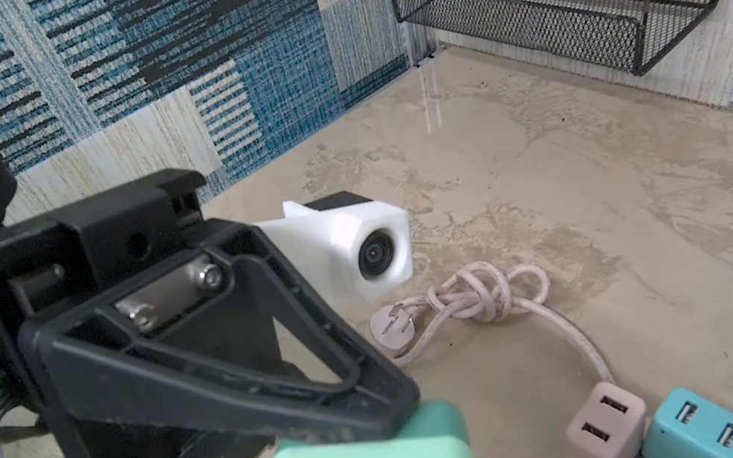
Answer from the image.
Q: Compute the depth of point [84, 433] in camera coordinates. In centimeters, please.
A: 12.4 cm
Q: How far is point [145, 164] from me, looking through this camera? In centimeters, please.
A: 64.7 cm
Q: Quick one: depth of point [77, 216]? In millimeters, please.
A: 130 mm
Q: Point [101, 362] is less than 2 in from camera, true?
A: no
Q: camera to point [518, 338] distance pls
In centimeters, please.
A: 37.3 cm
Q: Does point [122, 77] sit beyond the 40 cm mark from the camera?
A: yes
